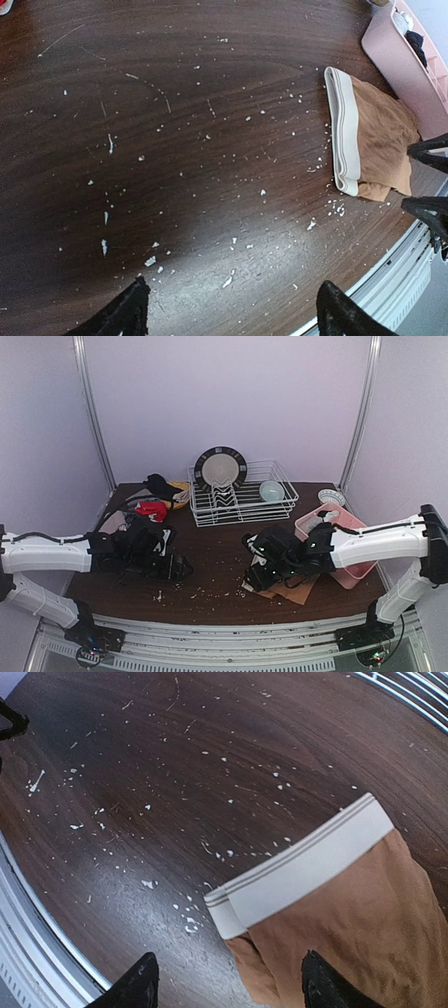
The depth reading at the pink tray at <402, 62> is 290 mm.
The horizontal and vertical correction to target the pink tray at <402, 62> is 282 mm to the right and 134 mm up.
